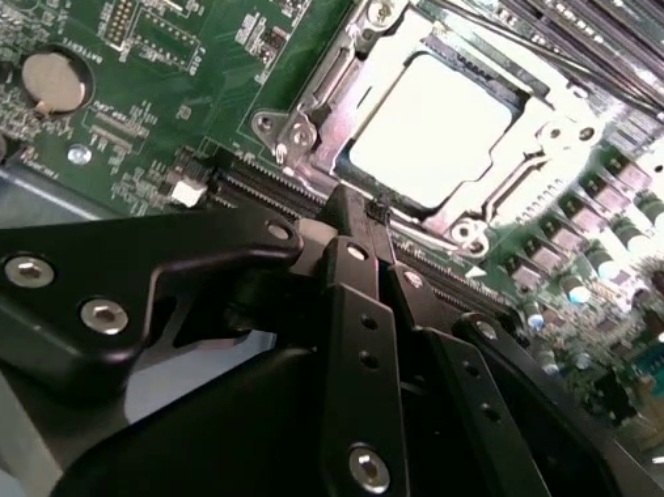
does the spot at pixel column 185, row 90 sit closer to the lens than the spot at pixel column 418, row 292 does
no
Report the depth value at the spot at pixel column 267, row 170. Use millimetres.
Close to 187 millimetres.
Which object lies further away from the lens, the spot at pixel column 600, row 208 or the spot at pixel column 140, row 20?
The more distant is the spot at pixel column 600, row 208.
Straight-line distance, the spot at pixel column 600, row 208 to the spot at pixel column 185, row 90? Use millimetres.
Approximately 153 millimetres.
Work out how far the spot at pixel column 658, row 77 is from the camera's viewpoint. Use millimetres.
Close to 164 millimetres.
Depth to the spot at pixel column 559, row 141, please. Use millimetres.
175 millimetres from the camera.
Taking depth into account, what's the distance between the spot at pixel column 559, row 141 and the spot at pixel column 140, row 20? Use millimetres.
142 millimetres or so.
